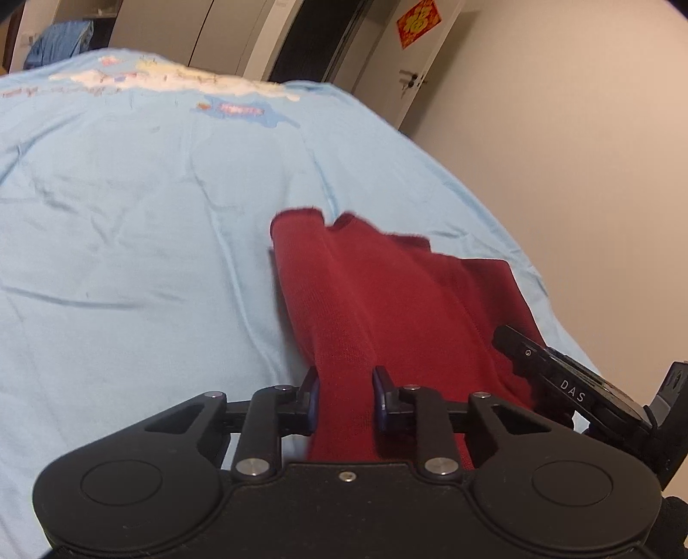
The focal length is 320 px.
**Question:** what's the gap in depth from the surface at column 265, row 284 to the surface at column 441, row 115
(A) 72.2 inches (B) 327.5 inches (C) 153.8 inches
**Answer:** A

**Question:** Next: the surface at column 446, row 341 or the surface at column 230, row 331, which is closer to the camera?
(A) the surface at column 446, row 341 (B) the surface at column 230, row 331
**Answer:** B

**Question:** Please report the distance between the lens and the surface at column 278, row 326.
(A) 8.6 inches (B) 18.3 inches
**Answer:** A

